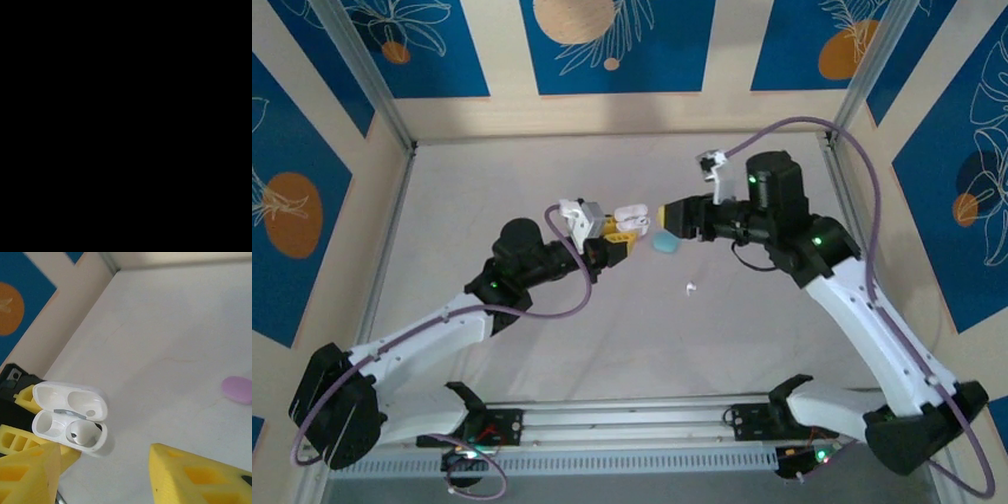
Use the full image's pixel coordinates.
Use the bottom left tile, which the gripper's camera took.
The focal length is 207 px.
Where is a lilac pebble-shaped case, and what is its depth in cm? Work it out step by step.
Pixel: (241, 390)
Opposite edges: (236, 402), (245, 378)
Size in pixels = sqrt((245 - 236)**2 + (402 - 378)**2) = 26 px
Actual size ~ 4.5 cm
Depth = focal length * actual size / size in pixels = 207 * 4.5 / 26 = 35.8 cm
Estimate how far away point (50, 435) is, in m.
0.143
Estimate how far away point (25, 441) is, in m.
0.156
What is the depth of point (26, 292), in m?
0.685
